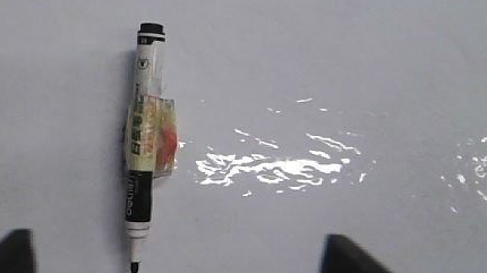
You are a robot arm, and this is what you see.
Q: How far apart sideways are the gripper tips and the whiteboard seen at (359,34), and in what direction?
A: Right: 0.111 metres
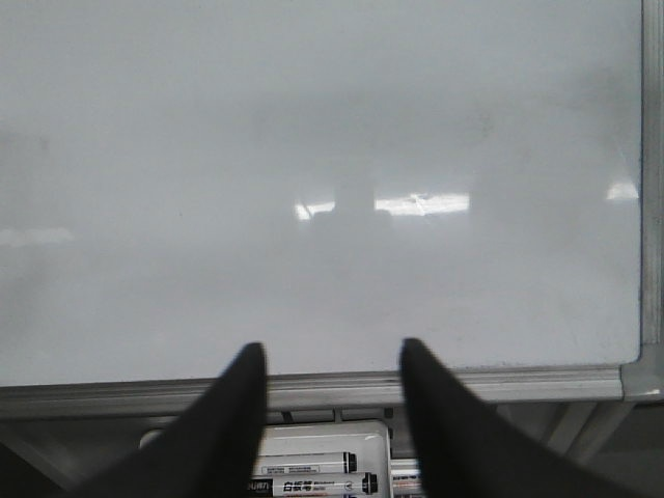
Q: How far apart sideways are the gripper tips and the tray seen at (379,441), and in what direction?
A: Right: 0.037 metres
